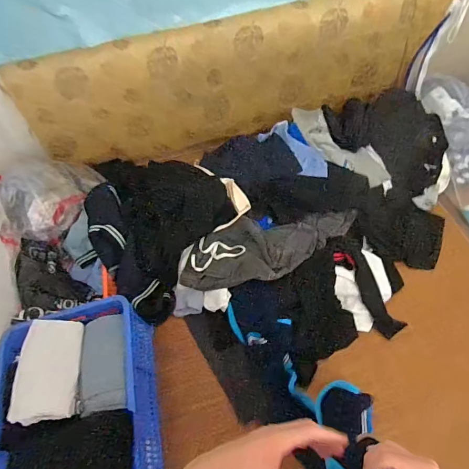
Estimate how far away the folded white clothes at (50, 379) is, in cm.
101.9
